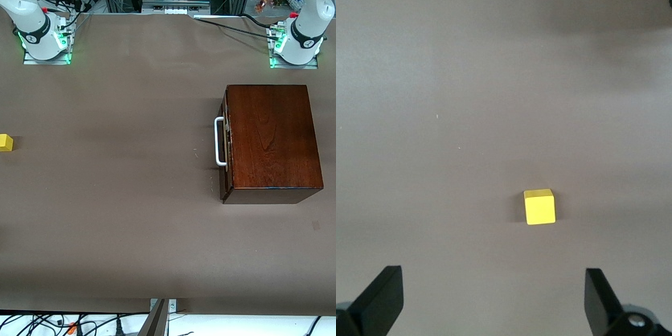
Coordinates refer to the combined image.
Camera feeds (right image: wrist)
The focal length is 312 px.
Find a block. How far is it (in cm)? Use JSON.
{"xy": [539, 206], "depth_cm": 53.6}
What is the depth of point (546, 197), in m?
0.535
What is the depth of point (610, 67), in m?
0.540
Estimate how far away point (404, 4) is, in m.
0.514
